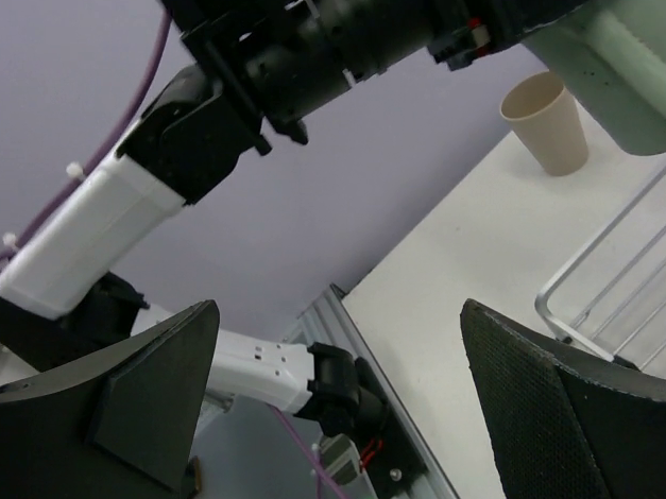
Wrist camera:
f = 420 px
* **pixel (118, 209) camera distance:** 28.0 centimetres.
* **depth reading for pixel (460, 480):** 44.8 centimetres.
* **lens-to-pixel (207, 408) distance:** 85.3 centimetres.
* **pixel (335, 449) depth estimate:** 56.7 centimetres.
* **farthest of the beige cup @ (545, 121) and pixel (510, 450):** The beige cup @ (545, 121).
